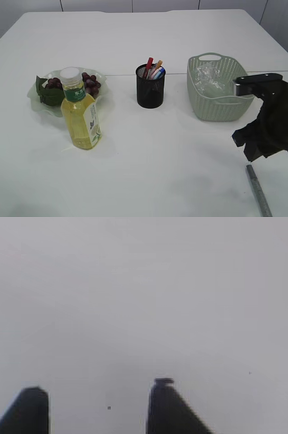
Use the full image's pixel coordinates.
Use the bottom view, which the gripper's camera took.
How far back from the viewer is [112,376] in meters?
0.31

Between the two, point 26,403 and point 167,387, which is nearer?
point 26,403

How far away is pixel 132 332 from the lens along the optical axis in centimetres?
30.6

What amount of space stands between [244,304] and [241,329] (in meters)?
0.01

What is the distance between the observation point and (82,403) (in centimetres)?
30.6

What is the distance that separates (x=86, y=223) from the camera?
0.30 m

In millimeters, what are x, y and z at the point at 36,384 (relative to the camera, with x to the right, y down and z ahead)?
(-63, 35, 302)

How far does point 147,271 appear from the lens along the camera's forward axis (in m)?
0.30

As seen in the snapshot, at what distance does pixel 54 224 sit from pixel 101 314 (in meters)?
0.06

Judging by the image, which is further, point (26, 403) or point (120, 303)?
point (120, 303)

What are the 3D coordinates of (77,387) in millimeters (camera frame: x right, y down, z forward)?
(-39, 36, 305)

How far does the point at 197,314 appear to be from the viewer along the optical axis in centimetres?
31.1

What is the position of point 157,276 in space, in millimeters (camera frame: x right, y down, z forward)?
(8, -29, 306)

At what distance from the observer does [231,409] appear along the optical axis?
31.9 cm

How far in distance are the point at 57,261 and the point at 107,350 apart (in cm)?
5.9

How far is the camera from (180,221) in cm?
30.5

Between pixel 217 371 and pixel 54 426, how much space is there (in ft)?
0.33

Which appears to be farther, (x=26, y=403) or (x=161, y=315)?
(x=161, y=315)

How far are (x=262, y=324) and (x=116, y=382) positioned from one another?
92 millimetres

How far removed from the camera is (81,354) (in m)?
0.30

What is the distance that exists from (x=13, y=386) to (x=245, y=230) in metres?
0.16
